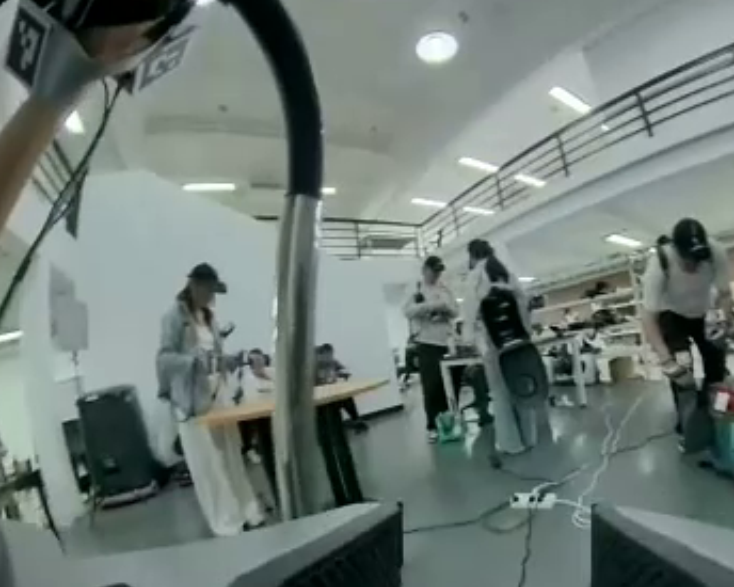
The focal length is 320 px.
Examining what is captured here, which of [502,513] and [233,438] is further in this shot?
[233,438]

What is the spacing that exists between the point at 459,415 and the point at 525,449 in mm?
842

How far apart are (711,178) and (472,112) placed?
4.358m

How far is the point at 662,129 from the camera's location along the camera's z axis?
2.534 metres

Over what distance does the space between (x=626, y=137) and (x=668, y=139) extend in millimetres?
684

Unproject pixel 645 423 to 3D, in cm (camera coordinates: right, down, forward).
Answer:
(202.6, 95.2, 166.0)

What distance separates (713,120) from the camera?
1909mm

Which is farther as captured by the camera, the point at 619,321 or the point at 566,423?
the point at 619,321

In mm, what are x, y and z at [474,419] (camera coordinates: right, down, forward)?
(1114, 1371, 3193)

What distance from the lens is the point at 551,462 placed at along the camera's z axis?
1.620 m

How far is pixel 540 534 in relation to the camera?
0.975 metres

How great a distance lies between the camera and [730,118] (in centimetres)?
173.3

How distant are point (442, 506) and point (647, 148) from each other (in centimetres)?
414.4

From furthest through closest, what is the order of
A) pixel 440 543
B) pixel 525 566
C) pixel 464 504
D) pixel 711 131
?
pixel 711 131 > pixel 464 504 > pixel 440 543 > pixel 525 566

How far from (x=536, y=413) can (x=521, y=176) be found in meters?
4.339

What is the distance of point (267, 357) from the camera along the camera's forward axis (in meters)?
3.965

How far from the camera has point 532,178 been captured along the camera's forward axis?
15.531 ft

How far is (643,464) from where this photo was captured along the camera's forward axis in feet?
3.786

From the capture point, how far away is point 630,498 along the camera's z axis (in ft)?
3.085

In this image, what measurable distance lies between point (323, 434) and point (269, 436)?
273 mm

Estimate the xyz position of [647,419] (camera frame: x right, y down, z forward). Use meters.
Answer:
(2.106, 0.946, 1.710)

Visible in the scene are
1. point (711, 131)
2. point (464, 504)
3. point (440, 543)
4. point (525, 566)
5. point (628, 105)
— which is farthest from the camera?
point (628, 105)

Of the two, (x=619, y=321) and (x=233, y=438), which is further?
(x=619, y=321)
